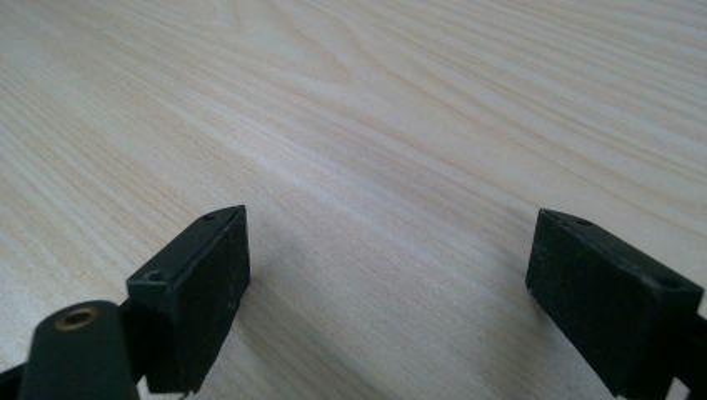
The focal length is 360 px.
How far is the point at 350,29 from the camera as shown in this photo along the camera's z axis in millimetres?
156

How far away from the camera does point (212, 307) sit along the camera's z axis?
0.065 meters

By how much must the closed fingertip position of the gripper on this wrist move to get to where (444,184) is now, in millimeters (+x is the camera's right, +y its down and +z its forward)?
(21, -12, 7)

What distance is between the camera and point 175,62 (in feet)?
0.477

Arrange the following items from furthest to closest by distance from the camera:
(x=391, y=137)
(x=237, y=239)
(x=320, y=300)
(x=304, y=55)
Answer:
(x=304, y=55)
(x=391, y=137)
(x=320, y=300)
(x=237, y=239)

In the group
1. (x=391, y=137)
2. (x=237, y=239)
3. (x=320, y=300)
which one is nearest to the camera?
(x=237, y=239)

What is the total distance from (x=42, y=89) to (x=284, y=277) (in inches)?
4.85

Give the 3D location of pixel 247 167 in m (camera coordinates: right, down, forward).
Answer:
(-0.035, -0.011, 0.121)

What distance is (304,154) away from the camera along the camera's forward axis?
124 millimetres

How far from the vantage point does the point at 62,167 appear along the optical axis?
12.1 cm

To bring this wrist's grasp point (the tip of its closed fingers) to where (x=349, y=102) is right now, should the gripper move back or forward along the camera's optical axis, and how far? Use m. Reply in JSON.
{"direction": "forward", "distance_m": 0.023}

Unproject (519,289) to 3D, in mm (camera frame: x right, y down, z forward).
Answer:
(47, 25, 102)

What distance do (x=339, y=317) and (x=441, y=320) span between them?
2.8cm

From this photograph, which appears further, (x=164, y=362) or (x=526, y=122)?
(x=526, y=122)

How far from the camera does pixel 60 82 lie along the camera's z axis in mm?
140

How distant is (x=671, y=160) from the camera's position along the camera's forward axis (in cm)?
12.4

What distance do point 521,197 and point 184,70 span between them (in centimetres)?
13.4

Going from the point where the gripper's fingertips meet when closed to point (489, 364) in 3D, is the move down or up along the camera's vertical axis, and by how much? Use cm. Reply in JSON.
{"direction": "down", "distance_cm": 3.6}

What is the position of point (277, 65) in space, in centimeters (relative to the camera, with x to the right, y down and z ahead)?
(-3.0, -5.4, 14.5)

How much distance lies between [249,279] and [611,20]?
0.612ft

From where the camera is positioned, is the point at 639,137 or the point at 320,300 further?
the point at 639,137

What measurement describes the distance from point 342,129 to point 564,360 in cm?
9.6

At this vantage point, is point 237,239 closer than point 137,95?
Yes

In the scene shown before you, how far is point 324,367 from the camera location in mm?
92

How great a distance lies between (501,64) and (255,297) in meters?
0.129

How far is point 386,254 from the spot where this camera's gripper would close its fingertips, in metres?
0.011

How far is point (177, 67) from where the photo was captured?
14.4 cm
